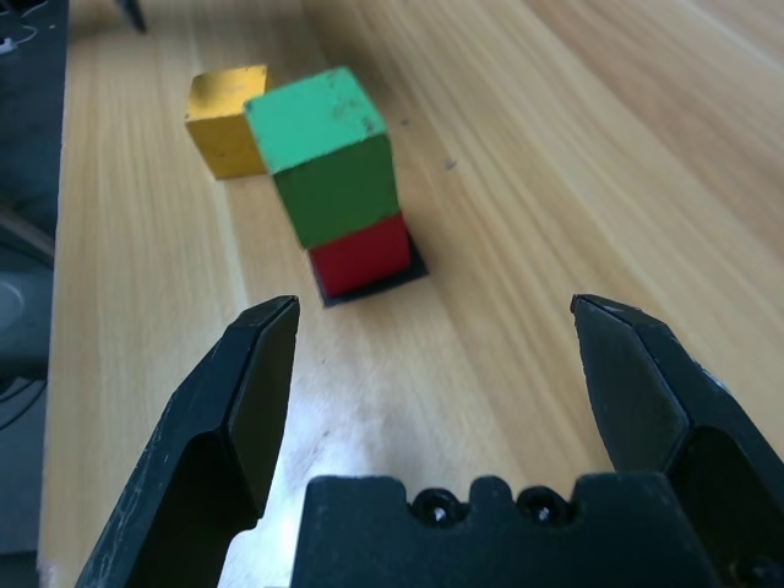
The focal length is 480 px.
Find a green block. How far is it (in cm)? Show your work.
Location: (320, 131)
Edges: (299, 82), (359, 229)
Size in pixels = √((359 − 299)² + (229 − 82)²) = 159 px
True size ≈ 5.6 cm
Depth = focal length × true size / size in pixels = 480 × 5.6 / 159 = 16.9 cm
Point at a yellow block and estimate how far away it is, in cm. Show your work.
Location: (216, 123)
Edges: (222, 178), (230, 71)
Size in pixels = √((230 − 222)² + (178 − 71)²) = 107 px
True size ≈ 5.6 cm
Depth = focal length × true size / size in pixels = 480 × 5.6 / 107 = 25.1 cm
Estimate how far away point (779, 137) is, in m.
0.238
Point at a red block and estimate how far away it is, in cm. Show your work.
Location: (371, 254)
Edges: (317, 276), (407, 239)
Size in pixels = √((407 − 317)² + (276 − 239)²) = 97 px
True size ≈ 4.0 cm
Depth = focal length × true size / size in pixels = 480 × 4.0 / 97 = 19.8 cm
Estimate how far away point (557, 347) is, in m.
0.189
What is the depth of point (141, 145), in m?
0.285
